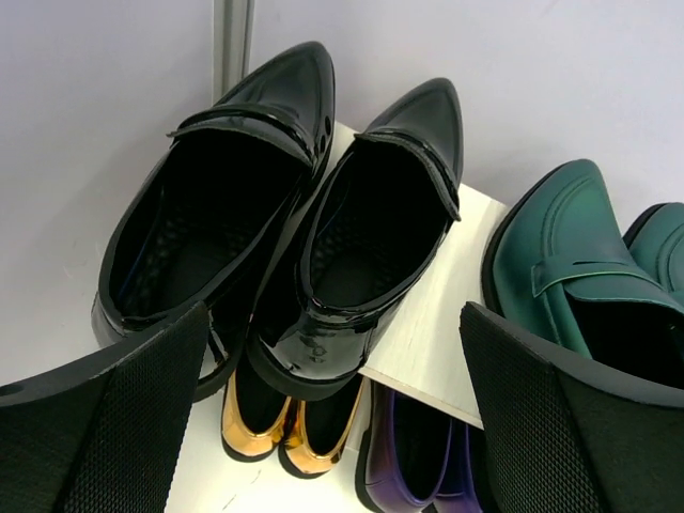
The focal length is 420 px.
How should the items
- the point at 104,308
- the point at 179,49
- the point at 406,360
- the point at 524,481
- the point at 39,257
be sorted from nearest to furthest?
the point at 524,481
the point at 104,308
the point at 406,360
the point at 39,257
the point at 179,49

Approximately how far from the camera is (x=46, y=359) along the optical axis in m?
0.40

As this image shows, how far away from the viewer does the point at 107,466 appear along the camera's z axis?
3.33 inches

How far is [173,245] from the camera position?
0.803ft

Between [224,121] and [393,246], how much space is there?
0.11 meters

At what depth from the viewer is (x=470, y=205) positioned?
0.37 meters

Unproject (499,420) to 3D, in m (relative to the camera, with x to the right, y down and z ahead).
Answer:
(0.043, 0.044, 0.114)

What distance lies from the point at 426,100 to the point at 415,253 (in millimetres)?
163

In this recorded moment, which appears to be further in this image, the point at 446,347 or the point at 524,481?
the point at 446,347

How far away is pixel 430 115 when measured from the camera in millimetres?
331

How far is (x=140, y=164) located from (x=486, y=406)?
0.39 meters

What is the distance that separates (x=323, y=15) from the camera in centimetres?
40.1

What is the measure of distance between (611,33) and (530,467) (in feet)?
1.23

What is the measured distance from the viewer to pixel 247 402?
42.5 centimetres

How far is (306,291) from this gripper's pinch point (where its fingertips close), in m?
0.03

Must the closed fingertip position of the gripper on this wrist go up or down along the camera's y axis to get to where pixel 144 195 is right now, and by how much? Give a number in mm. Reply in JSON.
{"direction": "up", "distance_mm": 50}

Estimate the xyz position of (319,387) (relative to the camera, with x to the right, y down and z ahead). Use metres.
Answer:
(-0.013, 0.071, 0.231)

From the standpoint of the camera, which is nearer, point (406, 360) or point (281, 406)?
point (406, 360)

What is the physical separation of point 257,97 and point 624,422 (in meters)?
0.27

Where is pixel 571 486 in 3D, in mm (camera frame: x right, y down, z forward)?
(44, 44, 80)

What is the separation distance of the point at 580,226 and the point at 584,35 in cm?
16.3

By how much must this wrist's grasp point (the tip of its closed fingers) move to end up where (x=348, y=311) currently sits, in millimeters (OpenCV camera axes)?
(6, 4, 29)

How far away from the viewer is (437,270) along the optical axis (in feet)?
1.08

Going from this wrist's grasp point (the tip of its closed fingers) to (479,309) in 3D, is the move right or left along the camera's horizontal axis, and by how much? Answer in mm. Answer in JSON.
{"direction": "right", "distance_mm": 47}

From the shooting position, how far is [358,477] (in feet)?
1.62

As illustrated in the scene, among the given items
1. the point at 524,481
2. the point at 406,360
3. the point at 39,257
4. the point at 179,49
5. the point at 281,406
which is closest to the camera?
the point at 524,481

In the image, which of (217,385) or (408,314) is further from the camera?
(408,314)
